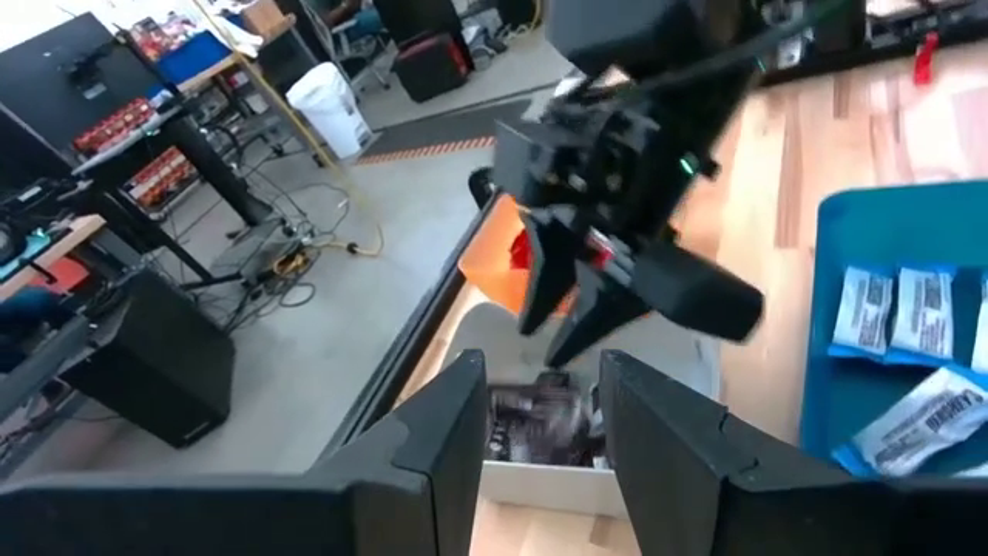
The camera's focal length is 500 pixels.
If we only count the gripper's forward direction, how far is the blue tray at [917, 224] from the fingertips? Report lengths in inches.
8.9 inches

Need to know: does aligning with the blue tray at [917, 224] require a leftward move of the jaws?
no

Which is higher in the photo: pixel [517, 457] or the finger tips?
the finger tips

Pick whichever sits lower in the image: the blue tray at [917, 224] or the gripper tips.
the gripper tips

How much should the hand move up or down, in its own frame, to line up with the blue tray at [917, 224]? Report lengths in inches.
0.8 inches down

